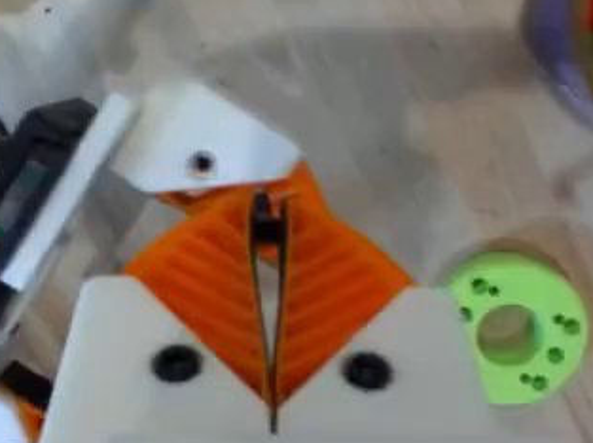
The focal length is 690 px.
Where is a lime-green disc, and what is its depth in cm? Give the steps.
Location: (521, 309)
Edge pixels: (498, 252), (550, 392)
Size in pixels = √((550 - 498)² + (392 - 252)²) = 149 px
Actual size ≈ 8.7 cm
Distance = focal length × actual size / size in pixels = 690 × 8.7 / 149 = 40.3 cm
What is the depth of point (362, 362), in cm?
14.6
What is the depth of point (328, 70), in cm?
39.3
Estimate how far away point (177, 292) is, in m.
0.164
